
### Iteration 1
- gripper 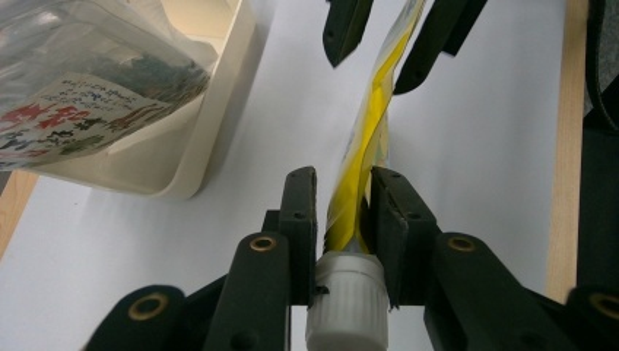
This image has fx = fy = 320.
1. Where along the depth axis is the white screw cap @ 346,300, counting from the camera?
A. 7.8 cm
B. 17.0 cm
A. 7.8 cm
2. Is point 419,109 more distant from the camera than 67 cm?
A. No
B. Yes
A. No
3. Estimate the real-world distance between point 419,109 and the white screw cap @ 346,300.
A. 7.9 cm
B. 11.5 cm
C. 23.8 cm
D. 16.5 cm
C. 23.8 cm

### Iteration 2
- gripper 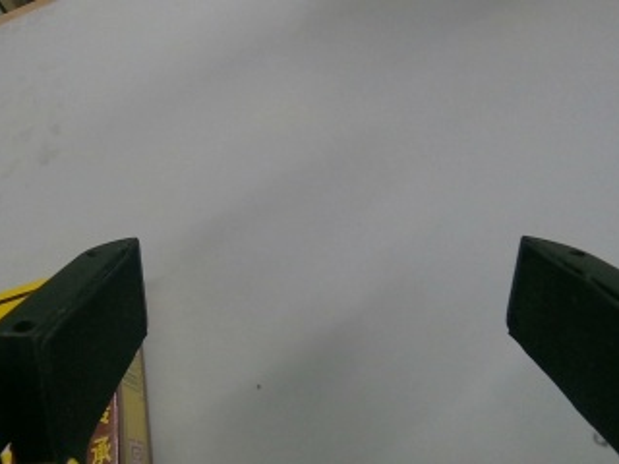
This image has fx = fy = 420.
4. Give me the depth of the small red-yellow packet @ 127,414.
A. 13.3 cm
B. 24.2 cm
A. 13.3 cm
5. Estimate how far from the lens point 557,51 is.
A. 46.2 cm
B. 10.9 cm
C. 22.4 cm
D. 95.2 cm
C. 22.4 cm
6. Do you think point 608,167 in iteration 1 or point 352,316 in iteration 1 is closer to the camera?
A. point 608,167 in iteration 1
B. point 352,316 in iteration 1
B. point 352,316 in iteration 1
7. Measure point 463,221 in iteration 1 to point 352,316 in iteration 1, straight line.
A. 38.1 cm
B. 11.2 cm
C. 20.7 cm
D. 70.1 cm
C. 20.7 cm
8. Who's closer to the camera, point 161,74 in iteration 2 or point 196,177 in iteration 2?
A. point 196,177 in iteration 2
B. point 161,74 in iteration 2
A. point 196,177 in iteration 2
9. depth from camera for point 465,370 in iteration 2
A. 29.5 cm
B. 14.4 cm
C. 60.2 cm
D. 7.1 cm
B. 14.4 cm
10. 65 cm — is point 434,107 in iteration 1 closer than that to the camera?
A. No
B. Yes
B. Yes
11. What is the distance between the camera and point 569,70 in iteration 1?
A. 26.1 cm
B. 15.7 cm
A. 26.1 cm
